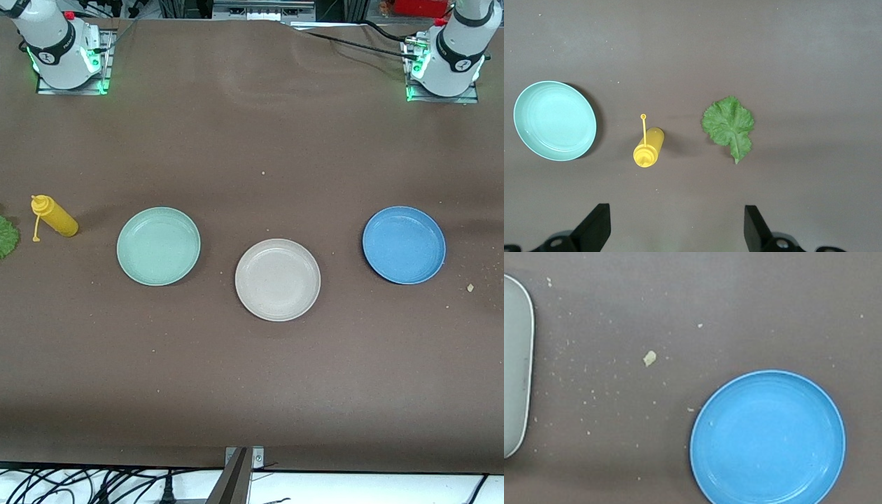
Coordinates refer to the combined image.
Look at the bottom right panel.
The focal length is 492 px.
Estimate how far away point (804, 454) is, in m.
0.639
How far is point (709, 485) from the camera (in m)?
0.638
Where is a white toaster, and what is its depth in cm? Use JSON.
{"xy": [508, 370], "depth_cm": 50.6}
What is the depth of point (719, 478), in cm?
64.3
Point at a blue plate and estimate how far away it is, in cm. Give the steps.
Pixel: (767, 446)
Edge pixels: (711, 503), (823, 391)
Size in pixels = sqrt((823 - 711)**2 + (503 - 391)**2) = 158 px
Physical size ~ 20.0 cm
Distance = focal length * physical size / size in pixels = 492 * 20.0 / 158 = 62.3 cm
